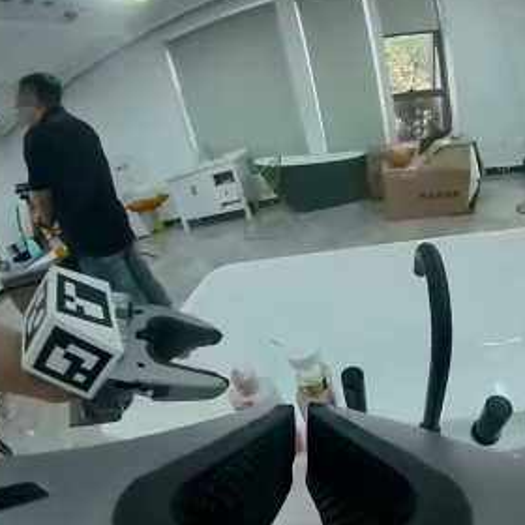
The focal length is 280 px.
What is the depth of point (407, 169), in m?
2.323
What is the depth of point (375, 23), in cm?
269.5
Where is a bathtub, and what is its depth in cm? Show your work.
Pixel: (317, 182)
Edges: (278, 185), (366, 178)
Apparent size = √((366 - 278)² + (185 - 178)²) = 88 px
True size ≈ 98.2 cm
Depth = focal length × true size / apparent size = 280 × 98.2 / 88 = 312.5 cm
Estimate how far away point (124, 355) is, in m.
0.234
